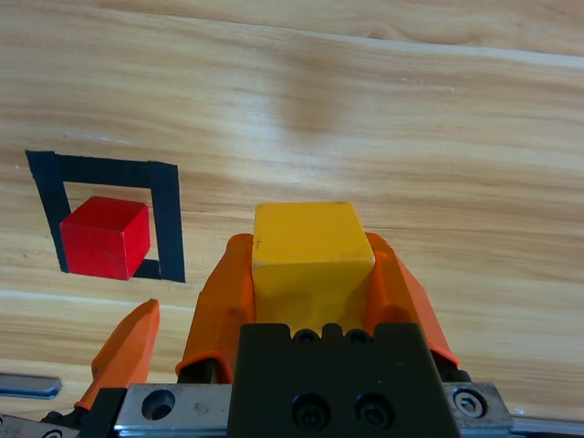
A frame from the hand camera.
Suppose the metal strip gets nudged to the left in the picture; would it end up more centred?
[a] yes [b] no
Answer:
[b] no
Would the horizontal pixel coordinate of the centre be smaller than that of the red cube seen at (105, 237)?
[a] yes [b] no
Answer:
[b] no
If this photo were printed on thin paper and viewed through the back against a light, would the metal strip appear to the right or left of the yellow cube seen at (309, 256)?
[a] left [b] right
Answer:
[b] right
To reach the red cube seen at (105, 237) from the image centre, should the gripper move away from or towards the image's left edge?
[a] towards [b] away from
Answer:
[a] towards
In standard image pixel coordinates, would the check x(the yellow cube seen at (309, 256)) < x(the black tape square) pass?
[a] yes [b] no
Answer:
[b] no
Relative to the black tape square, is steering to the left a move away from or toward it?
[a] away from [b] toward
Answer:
[b] toward
